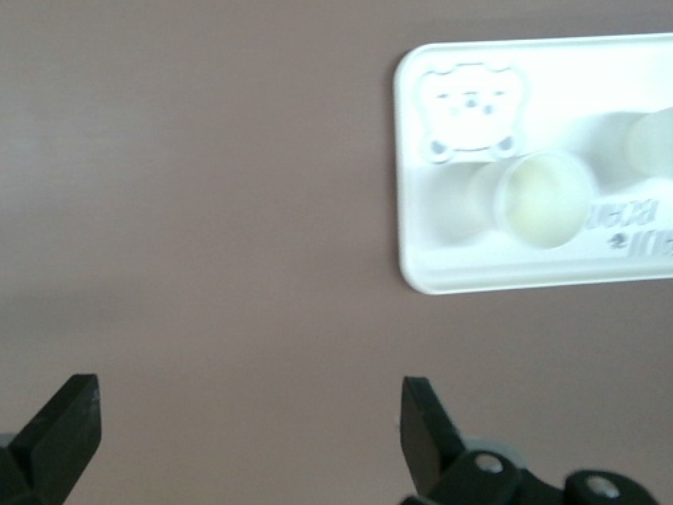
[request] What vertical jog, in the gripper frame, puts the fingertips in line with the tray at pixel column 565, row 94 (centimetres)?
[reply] Up by 14.0 centimetres
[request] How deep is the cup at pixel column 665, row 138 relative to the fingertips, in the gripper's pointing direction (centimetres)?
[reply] ~25.5 centimetres
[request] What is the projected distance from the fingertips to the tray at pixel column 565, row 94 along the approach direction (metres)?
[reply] ~0.310 metres
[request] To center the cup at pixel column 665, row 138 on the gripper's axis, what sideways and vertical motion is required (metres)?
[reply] Right by 0.318 metres, then up by 0.098 metres
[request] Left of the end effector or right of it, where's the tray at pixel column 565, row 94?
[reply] Right
